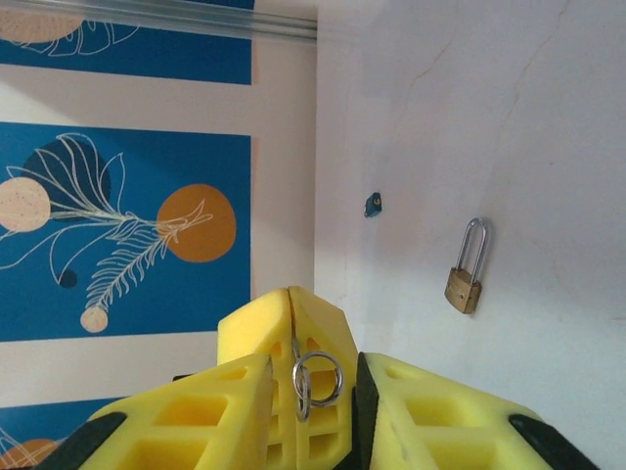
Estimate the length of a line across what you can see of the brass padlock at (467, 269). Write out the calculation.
Physical size: about 7.3 cm
Endpoints: (458, 309), (480, 219)
Apparent size = sqrt((480 - 458)^2 + (309 - 219)^2) = 93 px
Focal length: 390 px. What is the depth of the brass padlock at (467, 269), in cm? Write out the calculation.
Distance = focal length * physical size / apparent size = 390 * 7.3 / 93 = 30.6 cm
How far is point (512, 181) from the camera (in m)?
0.261
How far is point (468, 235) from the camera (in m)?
0.305
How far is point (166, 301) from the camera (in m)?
0.784
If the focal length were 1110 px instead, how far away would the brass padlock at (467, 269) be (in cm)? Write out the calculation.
Distance = focal length * physical size / apparent size = 1110 * 7.3 / 93 = 87.1 cm
